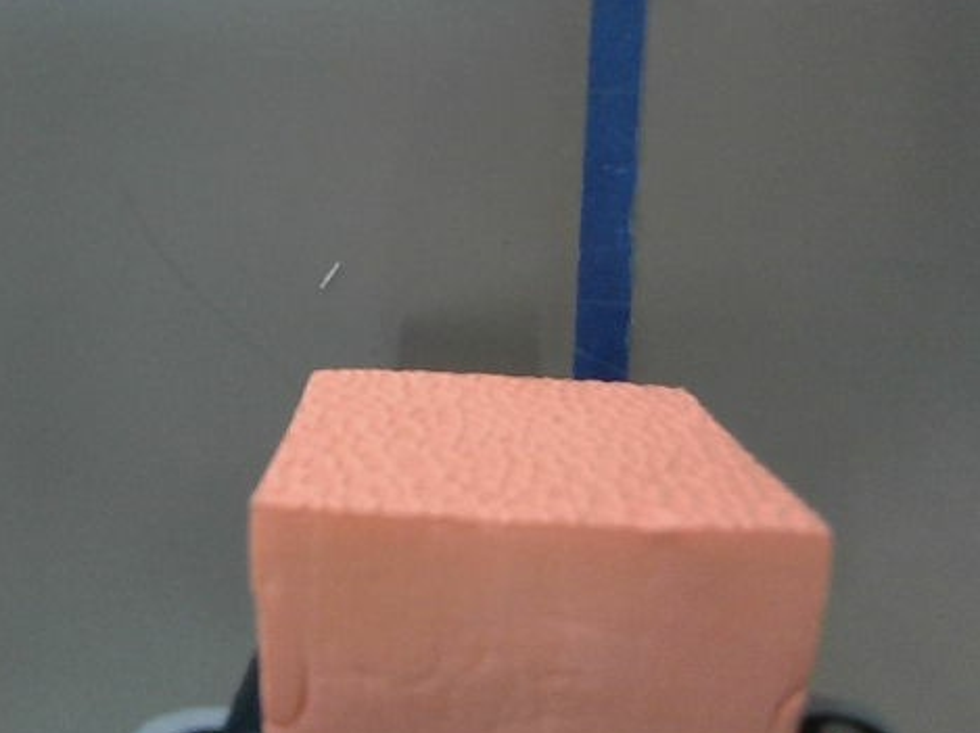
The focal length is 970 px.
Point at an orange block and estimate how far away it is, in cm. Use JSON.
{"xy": [531, 585], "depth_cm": 9.8}
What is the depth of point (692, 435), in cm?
13.3
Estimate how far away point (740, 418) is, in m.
0.178
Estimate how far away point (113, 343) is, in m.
0.188
